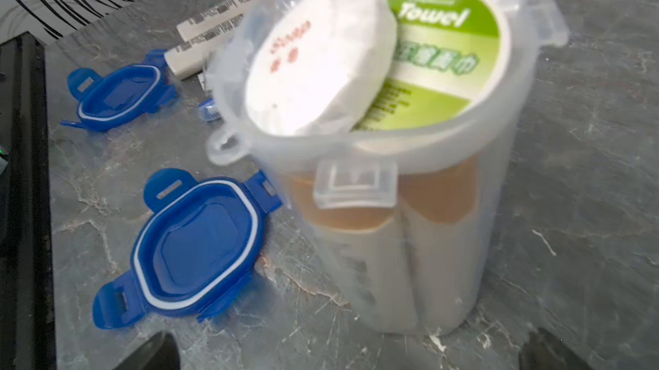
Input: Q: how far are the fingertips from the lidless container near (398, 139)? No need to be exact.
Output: 6 centimeters.
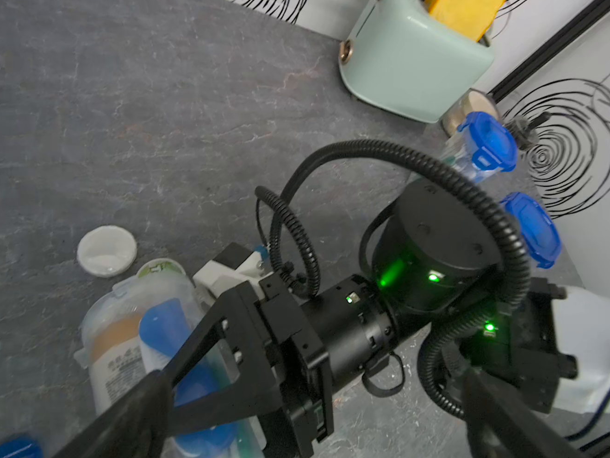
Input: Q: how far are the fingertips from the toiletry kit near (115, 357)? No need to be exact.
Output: 16 centimeters.
